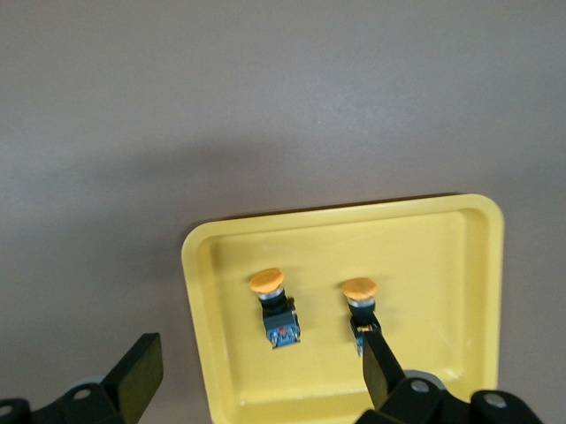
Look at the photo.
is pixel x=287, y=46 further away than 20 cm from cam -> yes
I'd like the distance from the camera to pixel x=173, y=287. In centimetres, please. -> Roughly 38.1 cm.
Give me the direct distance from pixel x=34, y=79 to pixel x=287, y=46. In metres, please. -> About 0.248 m.
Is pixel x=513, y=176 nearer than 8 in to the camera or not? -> no
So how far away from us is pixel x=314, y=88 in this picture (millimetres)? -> 340 mm or so.
